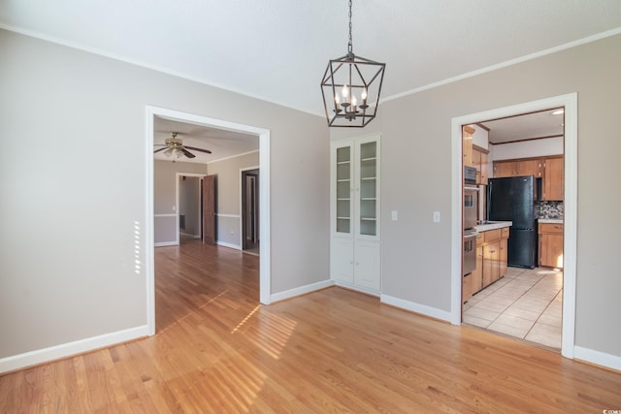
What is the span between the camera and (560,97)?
242 cm

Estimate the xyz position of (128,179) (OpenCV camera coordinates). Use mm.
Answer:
(-1691, -253, 2672)

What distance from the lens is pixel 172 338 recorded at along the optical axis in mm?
2736

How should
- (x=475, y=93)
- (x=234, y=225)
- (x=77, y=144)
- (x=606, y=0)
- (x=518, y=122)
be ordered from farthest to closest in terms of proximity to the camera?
(x=234, y=225) → (x=518, y=122) → (x=475, y=93) → (x=77, y=144) → (x=606, y=0)

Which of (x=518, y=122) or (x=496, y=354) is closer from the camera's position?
(x=496, y=354)

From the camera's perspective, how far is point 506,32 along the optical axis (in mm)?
2213

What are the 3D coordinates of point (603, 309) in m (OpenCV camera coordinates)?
(2.30, 0.81, 2.26)

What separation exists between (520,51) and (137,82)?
11.3 ft

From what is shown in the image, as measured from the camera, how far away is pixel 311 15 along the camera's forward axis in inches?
78.9

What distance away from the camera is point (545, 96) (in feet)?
8.18

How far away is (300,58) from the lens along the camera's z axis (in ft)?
8.58

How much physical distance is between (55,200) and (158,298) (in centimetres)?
195

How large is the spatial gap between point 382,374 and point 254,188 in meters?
6.91

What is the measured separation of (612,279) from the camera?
2.23 m

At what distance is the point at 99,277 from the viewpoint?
2.55 meters

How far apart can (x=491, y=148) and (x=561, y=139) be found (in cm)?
117

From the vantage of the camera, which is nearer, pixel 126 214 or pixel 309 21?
pixel 309 21

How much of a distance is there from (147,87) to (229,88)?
840mm

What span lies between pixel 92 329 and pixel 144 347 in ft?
1.52

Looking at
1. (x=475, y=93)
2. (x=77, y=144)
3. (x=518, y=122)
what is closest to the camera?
(x=77, y=144)

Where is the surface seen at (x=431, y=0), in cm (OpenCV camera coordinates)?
(77, -132, 184)

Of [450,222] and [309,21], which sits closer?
[309,21]

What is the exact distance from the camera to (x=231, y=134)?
5.43 m
